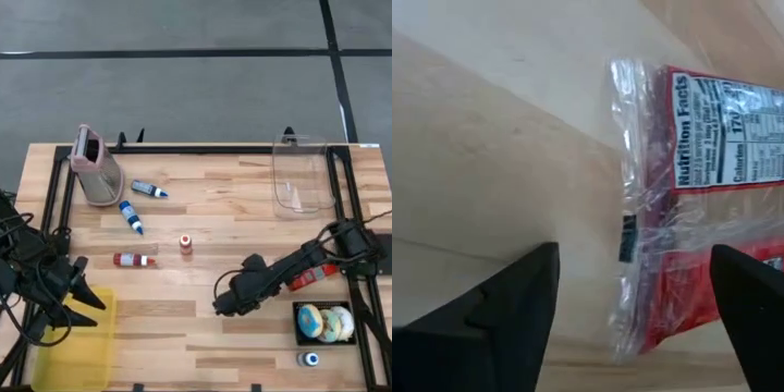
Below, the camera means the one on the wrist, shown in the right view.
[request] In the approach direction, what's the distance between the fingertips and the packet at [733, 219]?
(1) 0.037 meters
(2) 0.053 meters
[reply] (1)
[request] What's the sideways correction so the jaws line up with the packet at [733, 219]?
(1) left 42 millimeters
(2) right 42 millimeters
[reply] (2)
